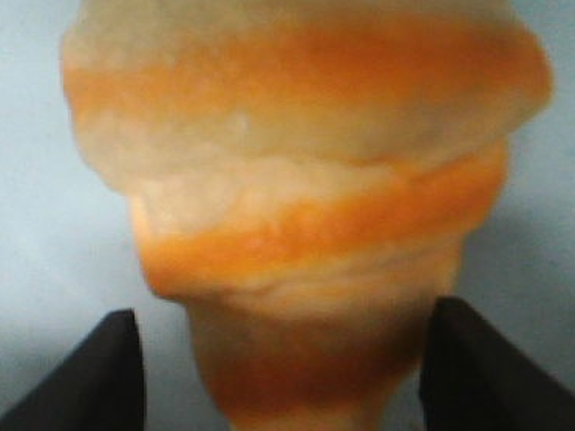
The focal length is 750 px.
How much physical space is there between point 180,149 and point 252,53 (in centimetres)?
1.6

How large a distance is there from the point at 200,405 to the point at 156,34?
7.8 centimetres

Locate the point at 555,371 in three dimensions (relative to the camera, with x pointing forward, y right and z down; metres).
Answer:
(0.152, 0.053, 0.030)

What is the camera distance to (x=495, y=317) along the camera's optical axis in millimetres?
152

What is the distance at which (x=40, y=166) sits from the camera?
0.492 feet

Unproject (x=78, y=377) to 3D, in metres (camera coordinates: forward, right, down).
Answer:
(0.093, -0.025, 0.019)

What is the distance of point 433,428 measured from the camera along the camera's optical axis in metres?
0.115

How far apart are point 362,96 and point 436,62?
0.045ft

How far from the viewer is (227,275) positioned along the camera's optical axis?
101mm

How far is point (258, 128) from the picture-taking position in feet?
0.311

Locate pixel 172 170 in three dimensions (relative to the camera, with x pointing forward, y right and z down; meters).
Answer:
(0.100, -0.015, -0.006)

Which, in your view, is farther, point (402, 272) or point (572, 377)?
point (572, 377)

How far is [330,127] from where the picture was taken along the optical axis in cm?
9.6

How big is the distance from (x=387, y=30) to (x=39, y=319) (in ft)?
0.292

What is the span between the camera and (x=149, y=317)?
148mm

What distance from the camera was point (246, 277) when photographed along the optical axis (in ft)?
0.330

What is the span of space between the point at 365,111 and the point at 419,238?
0.073 ft

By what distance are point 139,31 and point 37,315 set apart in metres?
0.070

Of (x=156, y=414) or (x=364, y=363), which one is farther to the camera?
(x=156, y=414)

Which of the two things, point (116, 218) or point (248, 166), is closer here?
point (248, 166)

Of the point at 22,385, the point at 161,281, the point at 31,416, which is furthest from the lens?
the point at 22,385

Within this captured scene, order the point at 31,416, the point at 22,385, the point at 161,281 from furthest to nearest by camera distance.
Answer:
the point at 22,385 → the point at 161,281 → the point at 31,416

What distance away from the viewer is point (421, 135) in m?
0.103
